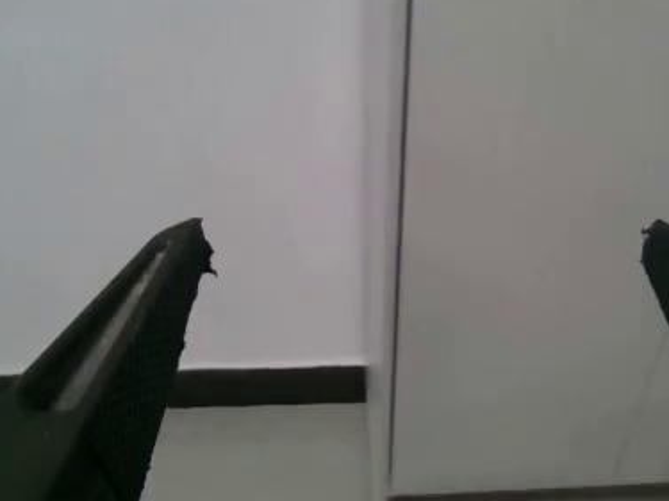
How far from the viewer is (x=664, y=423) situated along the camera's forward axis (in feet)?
1.756

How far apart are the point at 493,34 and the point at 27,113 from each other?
48.7 centimetres

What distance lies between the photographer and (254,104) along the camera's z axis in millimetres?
611

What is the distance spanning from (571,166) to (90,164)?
1.607 ft

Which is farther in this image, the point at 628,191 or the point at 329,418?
the point at 329,418

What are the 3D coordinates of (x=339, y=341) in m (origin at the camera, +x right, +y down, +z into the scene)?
(0.009, 0.118, 0.757)

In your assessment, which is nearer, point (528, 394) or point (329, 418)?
point (528, 394)

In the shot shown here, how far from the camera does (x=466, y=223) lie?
0.404 m

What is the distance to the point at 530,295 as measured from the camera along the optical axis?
44.1 cm

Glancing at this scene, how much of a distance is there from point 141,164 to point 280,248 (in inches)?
6.88

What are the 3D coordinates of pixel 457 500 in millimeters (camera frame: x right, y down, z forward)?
(144, 291, 665)

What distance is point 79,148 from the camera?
631mm

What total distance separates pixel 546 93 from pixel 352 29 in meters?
0.271

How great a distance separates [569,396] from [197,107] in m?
0.460

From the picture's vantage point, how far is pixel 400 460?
1.761 feet

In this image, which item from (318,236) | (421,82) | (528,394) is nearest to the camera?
(421,82)

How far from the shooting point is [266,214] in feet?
2.196

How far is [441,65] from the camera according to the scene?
0.346 metres

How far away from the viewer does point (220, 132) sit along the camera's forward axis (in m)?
0.624

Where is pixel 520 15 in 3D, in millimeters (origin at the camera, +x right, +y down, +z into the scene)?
(108, -137, 334)

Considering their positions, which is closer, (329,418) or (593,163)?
(593,163)

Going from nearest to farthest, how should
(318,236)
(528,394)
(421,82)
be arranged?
(421,82)
(528,394)
(318,236)

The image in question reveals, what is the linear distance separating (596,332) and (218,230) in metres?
0.416
